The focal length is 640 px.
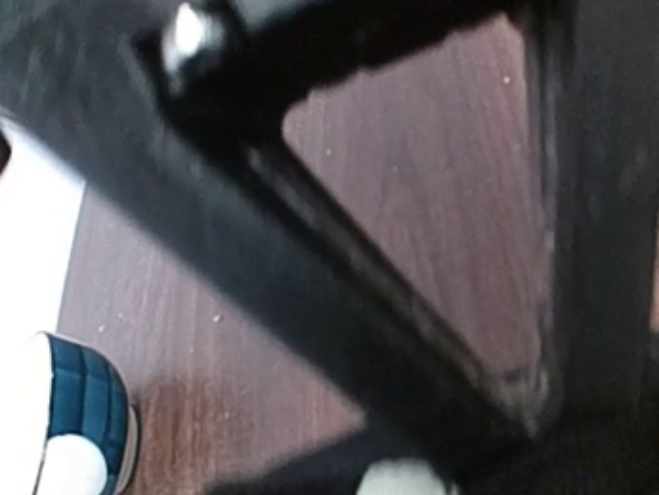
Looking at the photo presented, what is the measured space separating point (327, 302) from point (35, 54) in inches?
1.33

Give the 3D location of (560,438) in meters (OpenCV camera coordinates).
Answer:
(0.024, 0.020, 0.063)

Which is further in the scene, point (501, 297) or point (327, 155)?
point (327, 155)

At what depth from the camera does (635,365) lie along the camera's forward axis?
0.06m

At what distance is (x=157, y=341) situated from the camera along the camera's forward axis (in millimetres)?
363

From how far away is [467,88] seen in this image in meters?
0.23

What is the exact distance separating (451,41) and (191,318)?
0.19 m

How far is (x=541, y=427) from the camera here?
0.206 feet

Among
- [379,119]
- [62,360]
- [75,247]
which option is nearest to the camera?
[379,119]

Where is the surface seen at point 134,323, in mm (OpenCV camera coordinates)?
(-126, 47, 400)

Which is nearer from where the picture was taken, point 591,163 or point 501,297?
point 591,163

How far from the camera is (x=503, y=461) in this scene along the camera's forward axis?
2.53 inches

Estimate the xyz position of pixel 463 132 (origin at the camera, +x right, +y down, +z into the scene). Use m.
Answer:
(0.047, -0.041, 0.223)

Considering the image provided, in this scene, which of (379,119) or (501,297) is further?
(379,119)

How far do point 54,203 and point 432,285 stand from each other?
0.55 m

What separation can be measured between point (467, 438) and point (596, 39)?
0.04m

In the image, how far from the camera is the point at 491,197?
0.663 feet

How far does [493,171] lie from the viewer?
20.5 cm

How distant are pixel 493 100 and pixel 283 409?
14.2cm

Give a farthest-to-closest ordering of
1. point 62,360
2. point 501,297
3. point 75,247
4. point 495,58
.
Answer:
1. point 75,247
2. point 62,360
3. point 495,58
4. point 501,297

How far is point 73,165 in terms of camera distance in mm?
53

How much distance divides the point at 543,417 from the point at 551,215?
0.073ft

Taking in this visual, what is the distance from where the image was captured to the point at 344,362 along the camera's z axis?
2.39 inches
